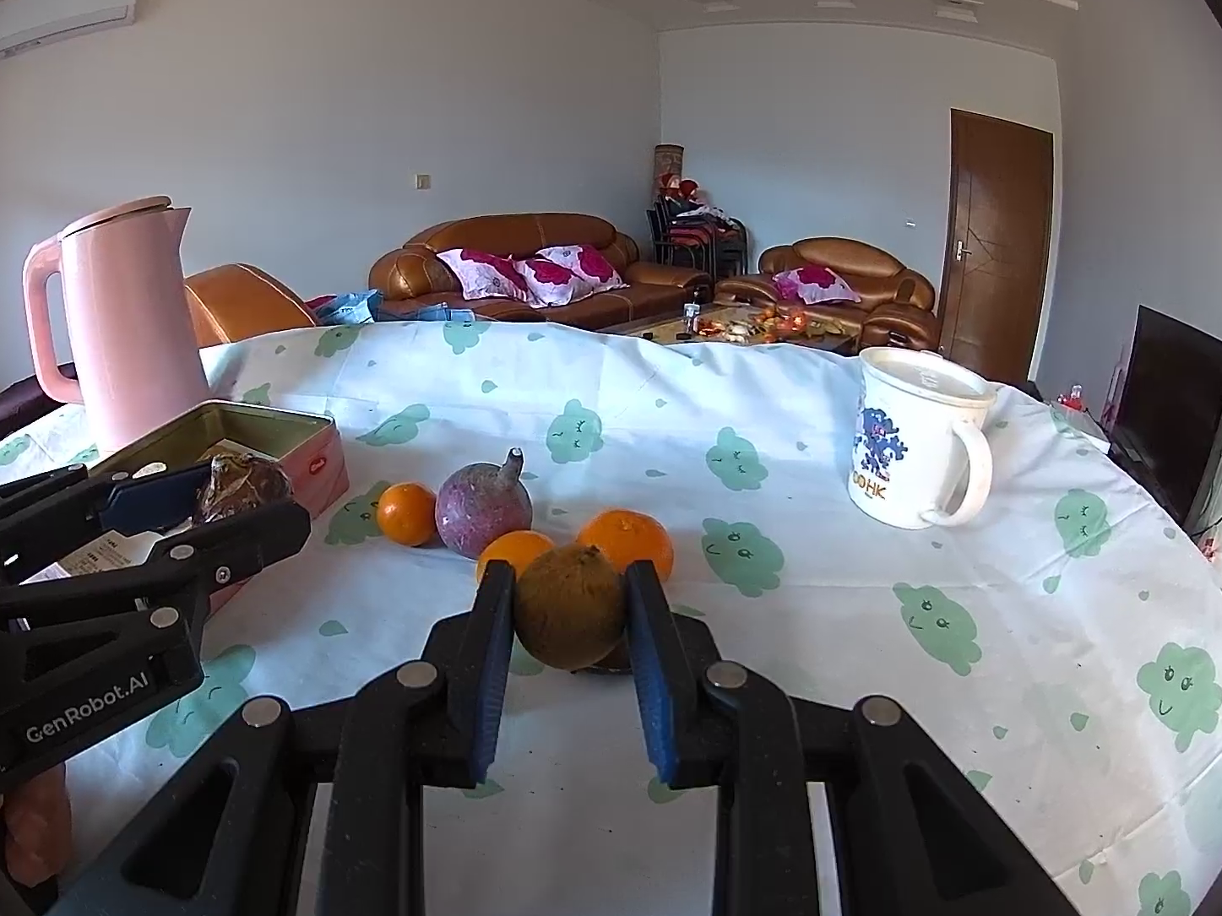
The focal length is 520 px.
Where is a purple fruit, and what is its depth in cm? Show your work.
Pixel: (481, 501)
Edge pixels: (437, 524), (526, 491)
Size in pixels = √((526 − 437)² + (524 − 491)²) = 95 px
Real size ≈ 4.8 cm
Distance from the camera = focal length × real size / size in pixels = 520 × 4.8 / 95 = 26.3 cm
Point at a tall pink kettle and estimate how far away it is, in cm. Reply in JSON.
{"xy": [134, 345], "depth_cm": 32.8}
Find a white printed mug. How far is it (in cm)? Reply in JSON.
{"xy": [922, 406], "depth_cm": 24.3}
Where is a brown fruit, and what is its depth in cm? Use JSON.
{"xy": [570, 597], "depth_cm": 10.7}
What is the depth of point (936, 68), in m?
2.387
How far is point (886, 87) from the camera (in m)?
2.724
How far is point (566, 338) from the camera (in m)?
0.433
